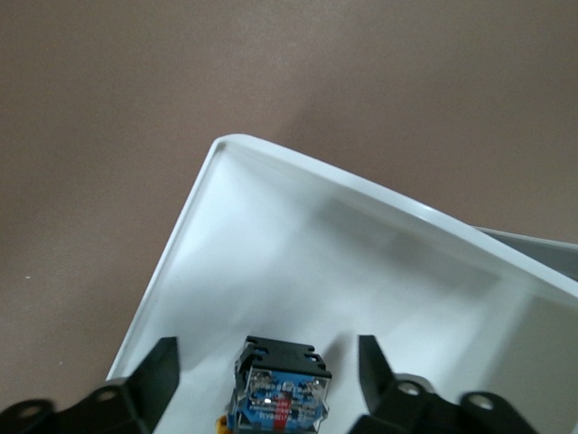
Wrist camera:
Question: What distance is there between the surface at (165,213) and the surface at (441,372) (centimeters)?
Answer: Around 18.4 cm, point to point.

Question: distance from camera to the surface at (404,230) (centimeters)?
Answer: Maybe 16.6 cm.

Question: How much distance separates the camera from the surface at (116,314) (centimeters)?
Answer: Around 22.3 cm.

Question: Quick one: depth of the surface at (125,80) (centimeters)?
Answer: Maybe 20.7 cm.

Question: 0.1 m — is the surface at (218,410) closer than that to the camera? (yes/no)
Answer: no

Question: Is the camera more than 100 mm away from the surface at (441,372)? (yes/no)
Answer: yes

